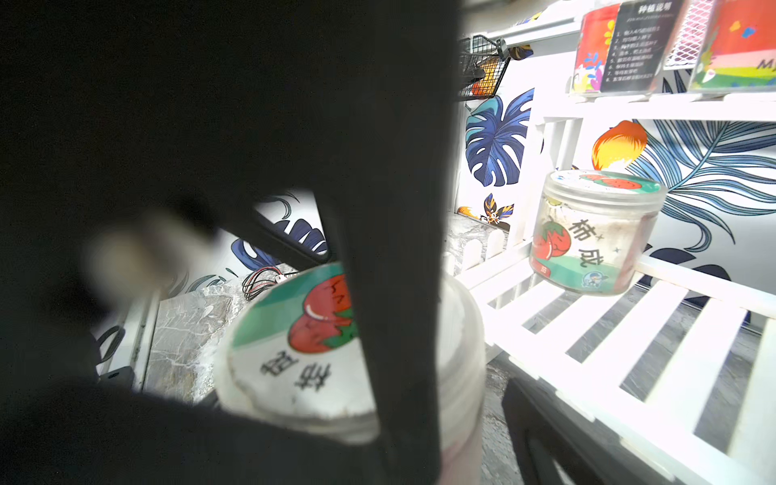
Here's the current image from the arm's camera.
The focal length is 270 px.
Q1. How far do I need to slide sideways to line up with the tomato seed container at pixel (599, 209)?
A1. Roughly 7.0 inches to the right for the tomato seed container at pixel (599, 209).

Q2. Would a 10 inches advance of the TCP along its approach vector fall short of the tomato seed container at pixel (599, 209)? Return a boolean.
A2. False

